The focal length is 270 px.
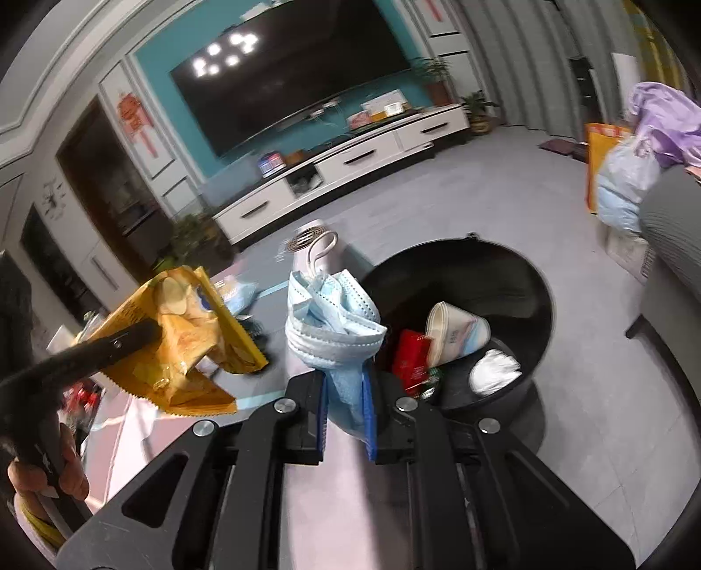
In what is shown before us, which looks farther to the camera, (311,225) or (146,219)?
(146,219)

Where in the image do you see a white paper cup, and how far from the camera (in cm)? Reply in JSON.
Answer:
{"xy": [456, 333], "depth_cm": 34.6}

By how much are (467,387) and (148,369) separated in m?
0.372

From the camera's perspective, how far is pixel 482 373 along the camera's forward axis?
316 mm

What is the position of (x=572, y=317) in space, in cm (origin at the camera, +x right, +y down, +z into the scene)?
(61.7, 9.0, 54.4)

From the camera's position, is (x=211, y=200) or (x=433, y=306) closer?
(x=433, y=306)

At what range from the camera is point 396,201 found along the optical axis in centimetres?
149.3

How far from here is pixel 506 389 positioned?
16.7 cm

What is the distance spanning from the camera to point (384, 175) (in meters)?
1.878

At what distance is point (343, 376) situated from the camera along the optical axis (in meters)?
0.103

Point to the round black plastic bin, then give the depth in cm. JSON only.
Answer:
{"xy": [517, 281], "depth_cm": 26.4}

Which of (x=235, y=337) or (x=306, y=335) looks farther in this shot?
(x=235, y=337)

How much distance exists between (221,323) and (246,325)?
0.397 feet

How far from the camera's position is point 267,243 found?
1.866 m

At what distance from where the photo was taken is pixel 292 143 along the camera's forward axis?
73.03 inches

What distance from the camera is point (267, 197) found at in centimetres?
179.4

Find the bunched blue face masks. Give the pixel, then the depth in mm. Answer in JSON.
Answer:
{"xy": [333, 316], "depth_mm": 114}

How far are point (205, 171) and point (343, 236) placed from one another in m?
1.389

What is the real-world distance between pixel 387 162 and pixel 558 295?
59.86 inches

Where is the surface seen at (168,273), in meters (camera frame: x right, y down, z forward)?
(-0.142, -0.009, 0.181)
